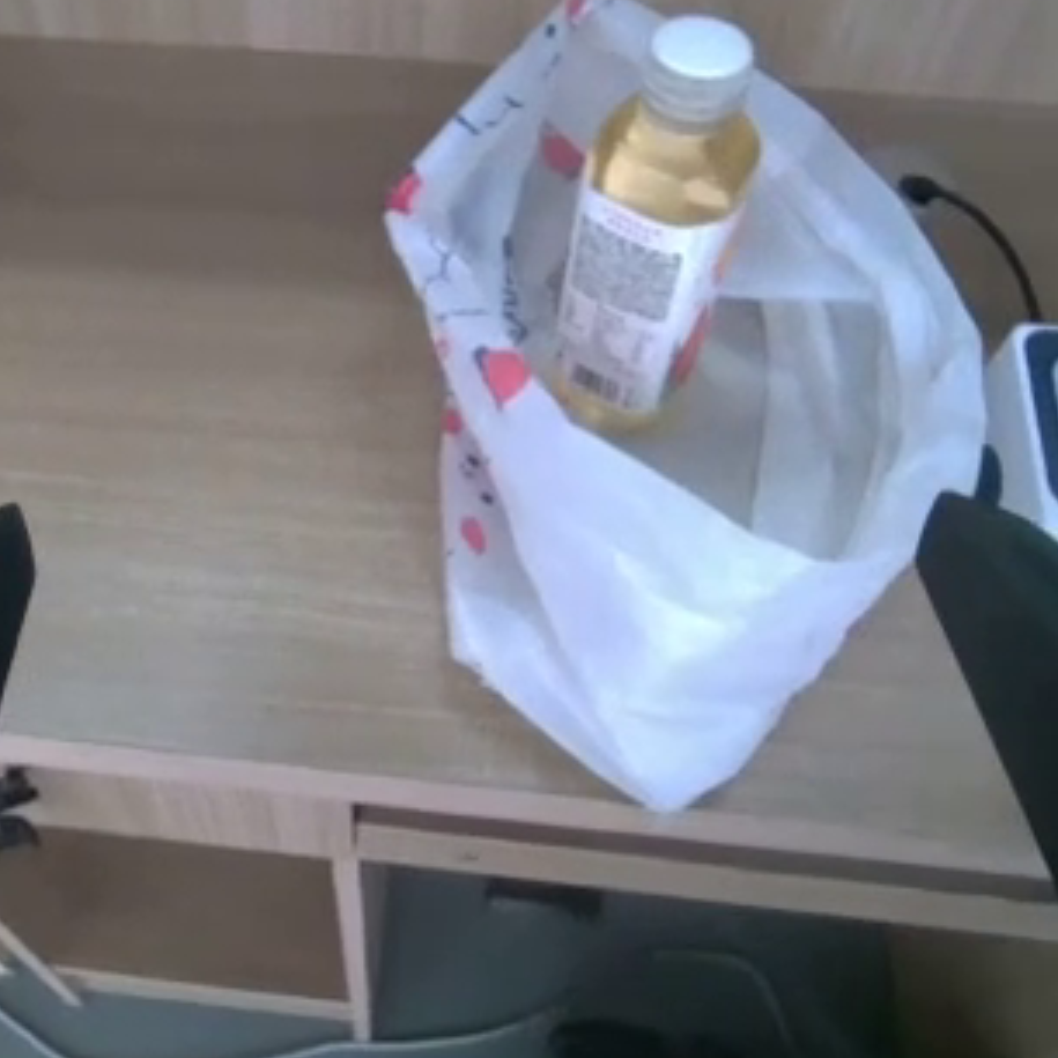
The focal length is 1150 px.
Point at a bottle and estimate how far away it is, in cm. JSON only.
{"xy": [678, 150], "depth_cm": 40.5}
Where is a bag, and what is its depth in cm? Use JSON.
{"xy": [678, 556], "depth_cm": 35.0}
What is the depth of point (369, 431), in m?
0.512
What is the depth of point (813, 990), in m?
1.027
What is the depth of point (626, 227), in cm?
42.8
